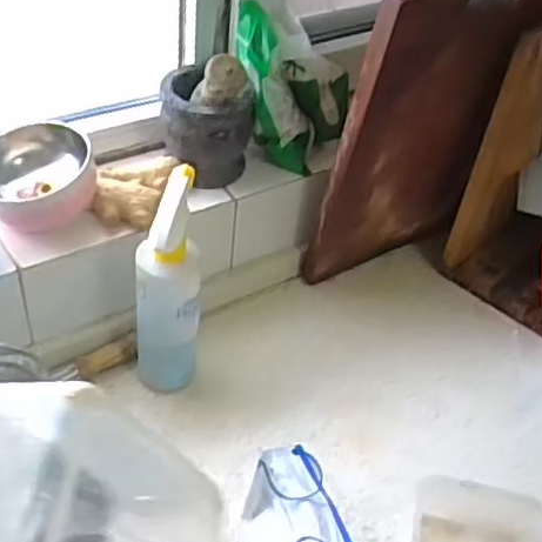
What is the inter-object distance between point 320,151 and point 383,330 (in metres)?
0.243

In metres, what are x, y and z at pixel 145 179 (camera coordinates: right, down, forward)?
(-0.138, -0.101, 0.805)

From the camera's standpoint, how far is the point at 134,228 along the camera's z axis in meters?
0.786

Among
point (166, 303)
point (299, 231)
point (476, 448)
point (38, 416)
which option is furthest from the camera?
point (299, 231)

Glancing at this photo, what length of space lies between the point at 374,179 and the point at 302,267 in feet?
0.522

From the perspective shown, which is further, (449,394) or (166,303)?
(449,394)

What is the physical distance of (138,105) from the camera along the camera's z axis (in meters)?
0.877

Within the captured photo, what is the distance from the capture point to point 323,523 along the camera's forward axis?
2.300 feet

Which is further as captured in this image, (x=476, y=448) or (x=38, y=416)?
(x=476, y=448)

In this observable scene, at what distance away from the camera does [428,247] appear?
1.034 m

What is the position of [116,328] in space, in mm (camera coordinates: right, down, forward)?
(-174, 65, 824)

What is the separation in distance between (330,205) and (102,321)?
0.994 ft

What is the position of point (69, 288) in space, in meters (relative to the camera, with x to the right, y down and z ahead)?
(-0.220, 0.019, 0.801)

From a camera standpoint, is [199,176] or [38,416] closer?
[38,416]

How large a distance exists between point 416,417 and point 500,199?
1.035 ft

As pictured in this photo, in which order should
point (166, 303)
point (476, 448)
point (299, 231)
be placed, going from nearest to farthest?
point (166, 303), point (476, 448), point (299, 231)

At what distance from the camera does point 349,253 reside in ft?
3.169

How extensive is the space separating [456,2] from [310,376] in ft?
1.413

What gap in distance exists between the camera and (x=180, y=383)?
82.0 cm

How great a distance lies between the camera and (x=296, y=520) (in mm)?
700

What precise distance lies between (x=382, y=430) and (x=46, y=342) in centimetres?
38.1

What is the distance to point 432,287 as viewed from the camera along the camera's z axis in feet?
3.315

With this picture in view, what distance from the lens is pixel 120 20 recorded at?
112.9cm
